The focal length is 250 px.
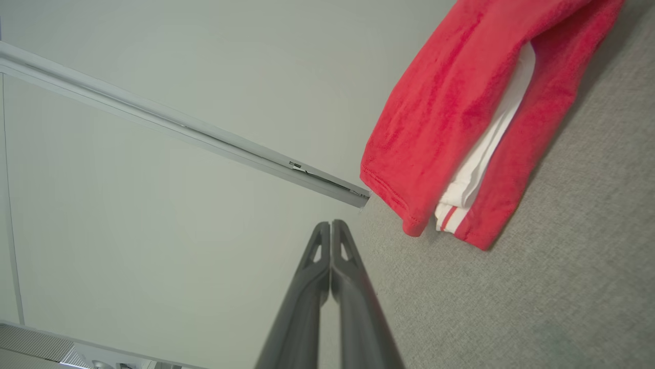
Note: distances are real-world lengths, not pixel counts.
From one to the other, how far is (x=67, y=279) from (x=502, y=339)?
49.29 inches

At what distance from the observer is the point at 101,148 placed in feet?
2.249

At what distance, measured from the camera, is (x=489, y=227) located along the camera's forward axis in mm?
177

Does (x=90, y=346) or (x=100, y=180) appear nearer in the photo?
(x=100, y=180)

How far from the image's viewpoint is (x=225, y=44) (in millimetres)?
601

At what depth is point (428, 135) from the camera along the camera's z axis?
22.1cm

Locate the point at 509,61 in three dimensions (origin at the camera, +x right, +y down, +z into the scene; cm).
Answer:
(11.5, -9.1, 15.5)

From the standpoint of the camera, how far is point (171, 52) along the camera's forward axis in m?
0.601

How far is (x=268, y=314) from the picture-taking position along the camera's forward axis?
977 millimetres

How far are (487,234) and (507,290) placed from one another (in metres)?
0.038

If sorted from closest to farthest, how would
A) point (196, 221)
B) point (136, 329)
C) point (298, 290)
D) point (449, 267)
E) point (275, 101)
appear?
point (298, 290) < point (449, 267) < point (275, 101) < point (196, 221) < point (136, 329)

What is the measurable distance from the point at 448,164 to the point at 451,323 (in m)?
0.119

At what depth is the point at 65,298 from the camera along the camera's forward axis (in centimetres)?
88.1

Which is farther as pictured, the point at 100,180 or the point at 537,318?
the point at 100,180

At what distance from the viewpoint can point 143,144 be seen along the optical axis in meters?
0.691

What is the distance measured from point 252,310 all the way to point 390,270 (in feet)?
2.761

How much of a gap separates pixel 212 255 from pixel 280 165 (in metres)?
0.400

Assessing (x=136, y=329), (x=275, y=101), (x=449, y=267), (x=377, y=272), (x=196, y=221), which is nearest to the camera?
(x=449, y=267)

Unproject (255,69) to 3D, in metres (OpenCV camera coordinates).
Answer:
(-0.180, -0.337, 0.628)

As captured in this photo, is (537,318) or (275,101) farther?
(275,101)

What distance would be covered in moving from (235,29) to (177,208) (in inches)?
20.71

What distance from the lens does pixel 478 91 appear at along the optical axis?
17.5 cm

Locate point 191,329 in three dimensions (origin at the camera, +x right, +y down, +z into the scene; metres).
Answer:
(-0.535, 0.492, 0.983)
